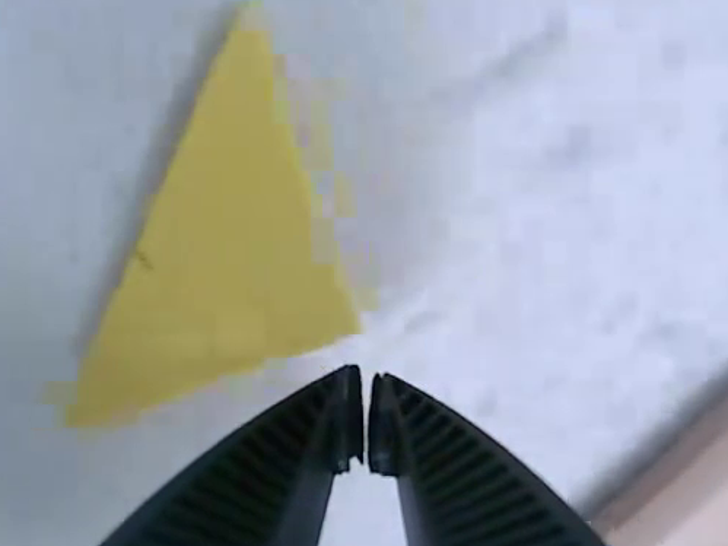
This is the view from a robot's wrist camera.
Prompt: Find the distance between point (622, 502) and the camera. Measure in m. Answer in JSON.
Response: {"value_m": 0.141}

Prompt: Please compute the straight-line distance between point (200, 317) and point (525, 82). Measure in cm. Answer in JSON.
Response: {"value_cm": 8.1}

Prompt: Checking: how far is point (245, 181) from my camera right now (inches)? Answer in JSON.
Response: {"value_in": 5.3}

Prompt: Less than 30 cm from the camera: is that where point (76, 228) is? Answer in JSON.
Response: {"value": true}

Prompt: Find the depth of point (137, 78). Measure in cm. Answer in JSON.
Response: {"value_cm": 13.1}

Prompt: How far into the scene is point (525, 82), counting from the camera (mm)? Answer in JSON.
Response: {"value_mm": 126}

